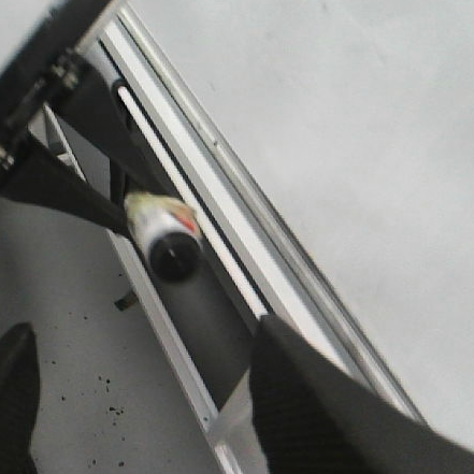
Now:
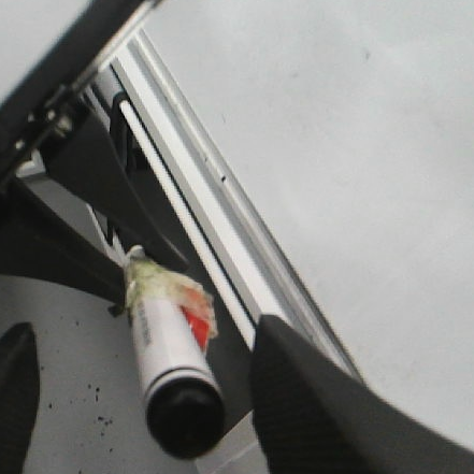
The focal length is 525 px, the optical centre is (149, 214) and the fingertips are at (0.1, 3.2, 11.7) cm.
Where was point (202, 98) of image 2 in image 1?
[192, 70]
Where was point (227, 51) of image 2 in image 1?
[211, 23]
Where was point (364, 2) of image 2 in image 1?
out of view
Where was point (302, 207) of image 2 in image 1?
[283, 156]
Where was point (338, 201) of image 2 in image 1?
[312, 145]
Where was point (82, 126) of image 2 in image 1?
[86, 80]
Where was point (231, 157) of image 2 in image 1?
[221, 121]
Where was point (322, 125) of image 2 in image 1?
[295, 77]
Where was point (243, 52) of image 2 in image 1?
[225, 21]
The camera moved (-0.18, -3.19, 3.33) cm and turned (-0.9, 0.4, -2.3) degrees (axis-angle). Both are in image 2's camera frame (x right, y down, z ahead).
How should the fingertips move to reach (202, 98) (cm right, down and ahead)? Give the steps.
In image 1: (192, 70)
Lens distortion: small
Without the rotation = (192, 70) rotated by (0.9, -0.4, 2.3) degrees = (194, 63)
Disparity in y = 63 - 98 = -35 px
Pixels from centre = 63 - 214 = -151 px
Depth = (focal length * move down - pixels from centre * move ahead) / disparity = (525 * (-3.19) - (-151) * 3.33) / (-35) = (-1674.75 - (-502.83)) / (-35) = -1171.92 / (-35) = 33.5 cm
Right of the camera = (x - centre x) * depth / focal length = (202 - 149) * 33.5 / 525 = 3.4 cm
Down from the camera = (y - centre y) * depth / focal length = (98 - 214) * 33.5 / 525 = -7.4 cm
Offset = (right, down, depth) - fingertips = (3.4, -7.4, 33.5) - (0.1, 3.2, 11.7) = (3.3, -10.6, 21.8) cm
Between the fingers? no
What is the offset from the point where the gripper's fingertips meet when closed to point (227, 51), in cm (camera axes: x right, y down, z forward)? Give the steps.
In image 1: (211, 23)
Lens distortion: small
Without the rotation = (211, 23) rotated by (0.9, -0.4, 2.3) degrees = (215, 16)
Disparity in y = 16 - 51 = -35 px
Pixels from centre = 16 - 214 = -198 px
Depth = (focal length * move down - pixels from centre * move ahead) / disparity = (525 * (-3.19) - (-198) * 3.33) / (-35) = (-1674.75 - (-659.34)) / (-35) = -1015.41 / (-35) = 29.0 cm
Right of the camera = (x - centre x) * depth / focal length = (227 - 149) * 29.0 / 525 = 4.3 cm
Down from the camera = (y - centre y) * depth / focal length = (51 - 214) * 29.0 / 525 = -9.0 cm
Offset = (right, down, depth) - fingertips = (4.3, -9.0, 29.0) - (0.1, 3.2, 11.7) = (4.2, -12.2, 17.3) cm
Between the fingers? no
